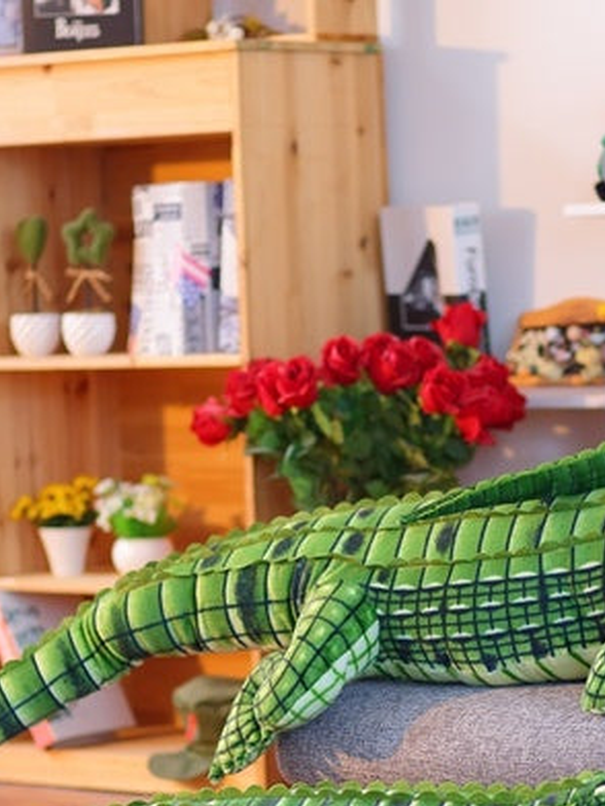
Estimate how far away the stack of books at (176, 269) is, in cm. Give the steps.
Edges: (184, 181), (183, 356)
Real span ≈ 31.9 cm
Span in the image = √((184 - 183)² + (356 - 181)²) = 175 px
Focal length ≈ 2650 px
Depth = focal length × real span / span in the image = 2650 × 31.9 / 175 = 483.1 cm
